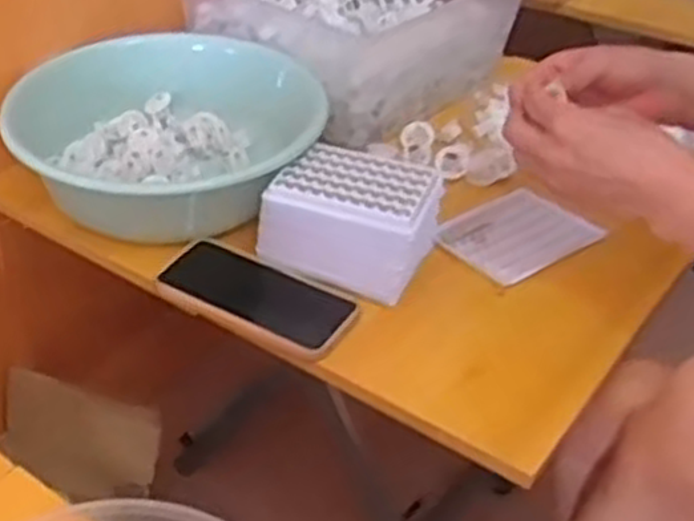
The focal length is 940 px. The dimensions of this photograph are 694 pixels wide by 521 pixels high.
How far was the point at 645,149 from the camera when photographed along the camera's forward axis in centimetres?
70.6

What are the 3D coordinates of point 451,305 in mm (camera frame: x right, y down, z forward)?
(82, 38, 824)

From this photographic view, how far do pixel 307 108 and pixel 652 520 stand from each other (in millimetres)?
449

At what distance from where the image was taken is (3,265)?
984 mm

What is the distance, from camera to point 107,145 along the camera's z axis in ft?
3.035

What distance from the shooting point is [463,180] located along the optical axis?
972mm

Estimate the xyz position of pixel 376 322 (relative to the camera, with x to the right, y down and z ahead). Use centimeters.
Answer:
(2.1, 5.2, 80.3)

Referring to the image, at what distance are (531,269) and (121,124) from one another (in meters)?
0.418

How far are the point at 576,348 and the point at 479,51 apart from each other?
38.6cm

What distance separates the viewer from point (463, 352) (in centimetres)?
79.0

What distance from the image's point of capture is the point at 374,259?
0.770 m

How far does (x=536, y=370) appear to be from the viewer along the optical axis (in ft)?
2.575

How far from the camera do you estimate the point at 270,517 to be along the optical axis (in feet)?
4.063

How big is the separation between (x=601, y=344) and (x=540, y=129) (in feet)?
0.599

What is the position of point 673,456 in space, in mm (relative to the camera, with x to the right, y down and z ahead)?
(202, 126, 658)

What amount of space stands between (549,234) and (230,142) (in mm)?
317

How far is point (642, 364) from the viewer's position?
0.786 meters

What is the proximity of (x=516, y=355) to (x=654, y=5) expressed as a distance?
27.77 inches
